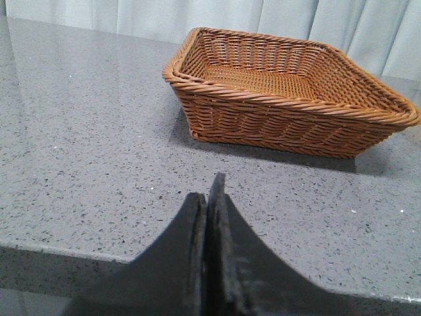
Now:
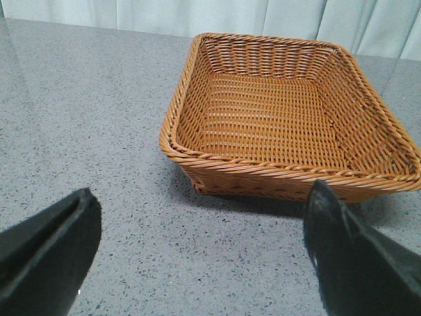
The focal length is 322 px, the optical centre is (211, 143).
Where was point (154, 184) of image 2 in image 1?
[151, 131]
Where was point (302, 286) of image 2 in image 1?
[304, 210]
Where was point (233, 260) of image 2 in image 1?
[233, 187]
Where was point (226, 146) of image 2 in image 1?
hidden
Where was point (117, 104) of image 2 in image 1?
[115, 78]
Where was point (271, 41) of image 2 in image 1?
[265, 38]
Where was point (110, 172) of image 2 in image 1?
[107, 120]
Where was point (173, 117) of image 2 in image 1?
[176, 62]
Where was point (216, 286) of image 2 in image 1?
hidden
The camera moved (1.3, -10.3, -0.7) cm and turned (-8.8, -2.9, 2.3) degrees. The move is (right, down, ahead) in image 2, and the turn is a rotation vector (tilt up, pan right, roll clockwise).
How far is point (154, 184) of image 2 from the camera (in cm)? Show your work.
Match in image 1: (151, 131)
Lens distortion: small
Corrected for the turn = (151, 131) rotated by (8.8, 2.9, -2.3) degrees = (165, 83)
Shift in y = 83 − 184 = -101 px
Pixels from centre = 83 − 143 = -60 px
Depth = (focal length × move down − pixels from centre × move ahead) / shift = (322 × (-10.3) − (-60) × (-0.7)) / (-101) = (-3316.6 − 42) / (-101) = -3358.6 / (-101) = 33.3 cm
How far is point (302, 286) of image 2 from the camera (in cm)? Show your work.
Match in image 1: (304, 210)
Lens distortion: small
Corrected for the turn = (304, 210) rotated by (8.8, 2.9, -2.3) degrees = (322, 156)
Shift in y = 156 − 286 = -130 px
Pixels from centre = 156 − 143 = 13 px
Depth = (focal length × move down − pixels from centre × move ahead) / shift = (322 × (-10.3) − 13 × (-0.7)) / (-130) = (-3316.6 − (-9.1)) / (-130) = -3307.5 / (-130) = 25.4 cm
